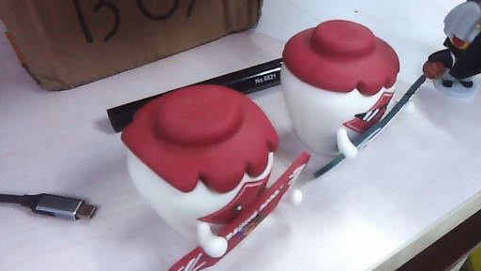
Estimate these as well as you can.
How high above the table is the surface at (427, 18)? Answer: 0.000 m
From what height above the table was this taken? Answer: 0.186 m
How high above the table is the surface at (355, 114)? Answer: 0.045 m
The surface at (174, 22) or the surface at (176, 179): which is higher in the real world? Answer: the surface at (176, 179)
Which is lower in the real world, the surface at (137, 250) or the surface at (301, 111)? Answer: the surface at (137, 250)
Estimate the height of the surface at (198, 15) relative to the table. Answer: 0.027 m
